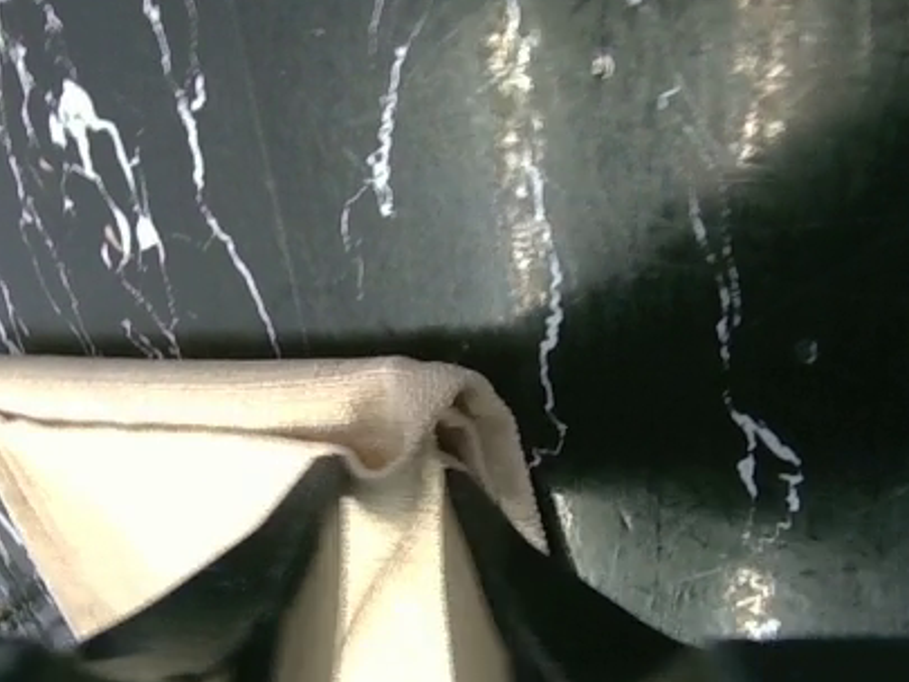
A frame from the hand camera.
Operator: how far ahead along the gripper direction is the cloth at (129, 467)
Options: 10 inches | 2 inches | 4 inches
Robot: 2 inches
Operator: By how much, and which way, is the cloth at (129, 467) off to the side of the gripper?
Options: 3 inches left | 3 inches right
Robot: 3 inches left
